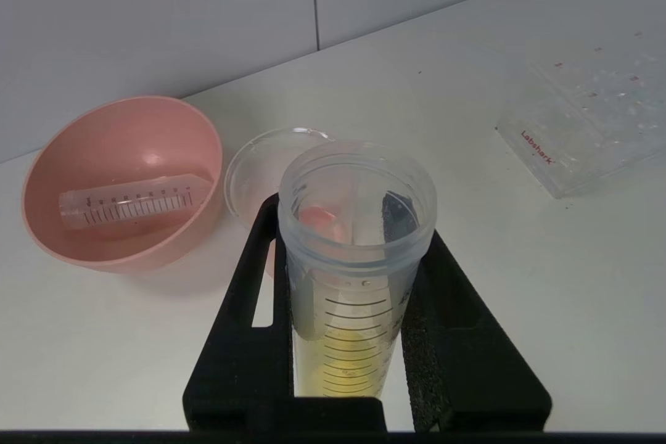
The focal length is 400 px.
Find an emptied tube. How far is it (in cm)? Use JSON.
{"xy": [132, 200], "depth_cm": 31.9}
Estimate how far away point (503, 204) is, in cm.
33.8
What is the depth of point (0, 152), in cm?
39.7
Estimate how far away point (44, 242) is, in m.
0.275
